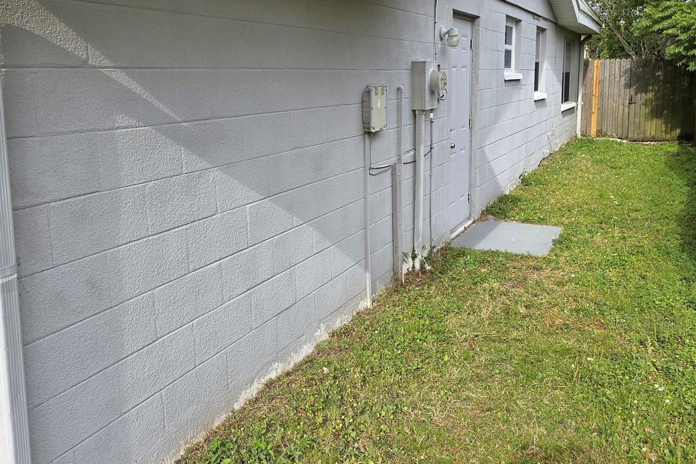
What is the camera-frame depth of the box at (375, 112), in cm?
394.6
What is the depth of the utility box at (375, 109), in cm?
394.6
